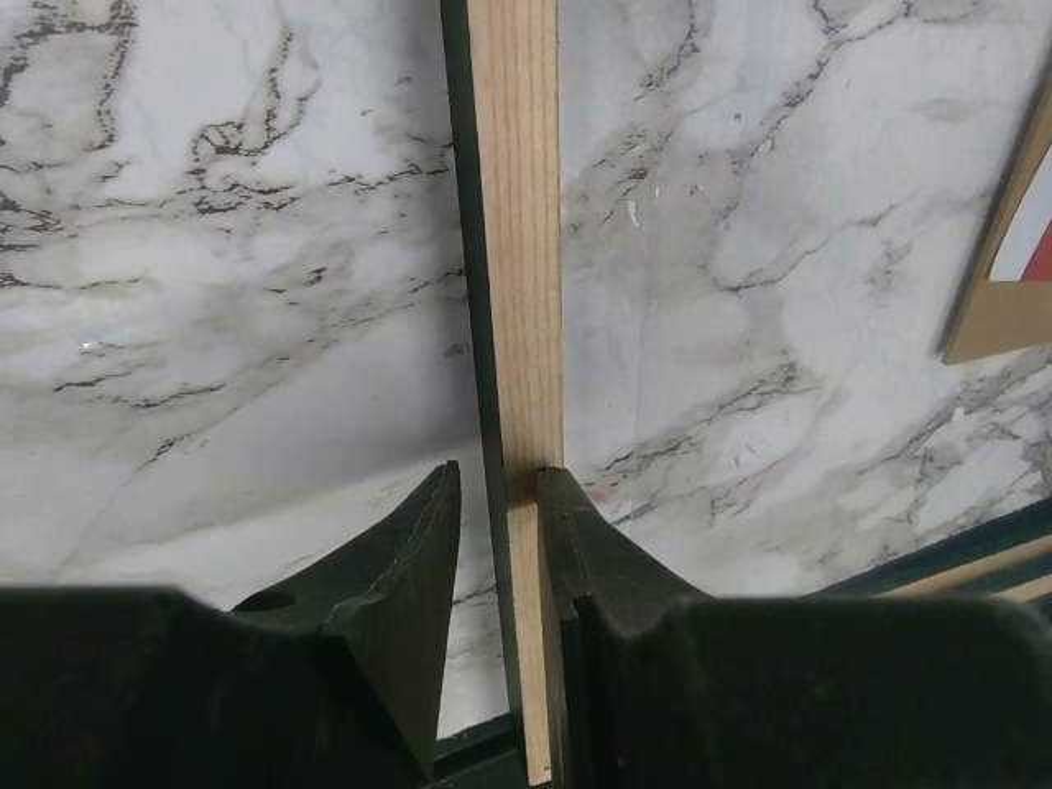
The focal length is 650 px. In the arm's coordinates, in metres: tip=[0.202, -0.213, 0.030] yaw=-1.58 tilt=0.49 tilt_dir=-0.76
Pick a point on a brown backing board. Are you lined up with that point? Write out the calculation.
Brown backing board: at (1003, 316)
Where the gripper would land: (502, 483)
Gap right in the image: about 0.172 m
Gap up in the image: about 0.013 m
Image right, in the arm's axes = (cos(yaw), sin(yaw)) = (cos(-1.58), sin(-1.58)) = (-0.009, -1.000)
Image up, in the arm's axes = (-sin(yaw), cos(yaw)) = (1.000, -0.009)
Move = gap right * image right + gap up * image up = 0.172 * (-0.009, -1.000) + 0.013 * (1.000, -0.009) = (0.011, -0.172) m
New position = tip + move = (0.202, -0.213) + (0.011, -0.172) = (0.213, -0.385) m
Distance to move = sqrt(0.011^2 + (-0.172)^2) = 0.172 m
Lined up (within 0.02 m)? 0.172 >= 0.02, so no
